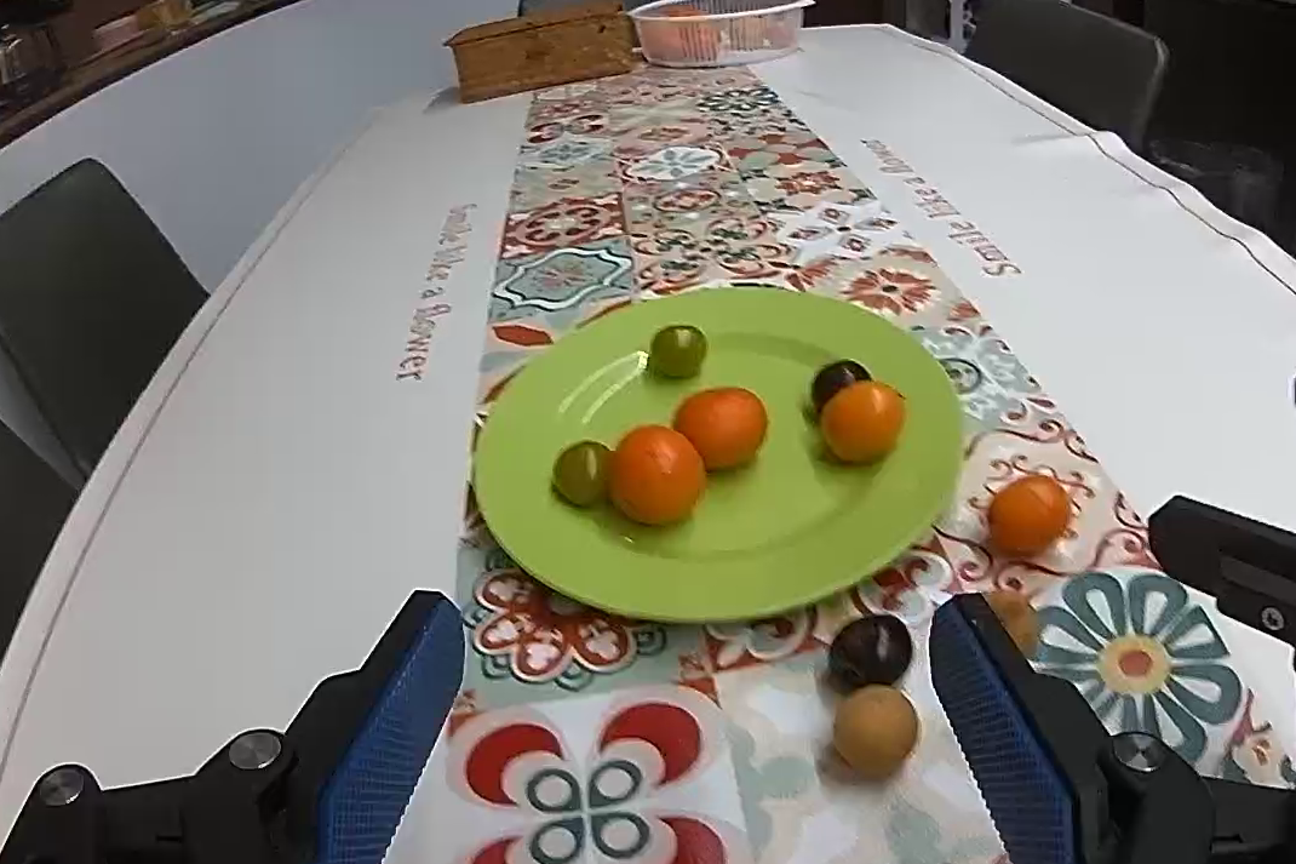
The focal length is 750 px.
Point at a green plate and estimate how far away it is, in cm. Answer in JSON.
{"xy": [781, 532], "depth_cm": 29.7}
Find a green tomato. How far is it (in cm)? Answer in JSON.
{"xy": [675, 345], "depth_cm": 37.5}
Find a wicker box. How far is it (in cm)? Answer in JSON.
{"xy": [586, 39], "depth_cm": 95.5}
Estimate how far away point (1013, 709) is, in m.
0.084
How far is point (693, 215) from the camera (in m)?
0.558
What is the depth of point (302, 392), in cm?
43.6
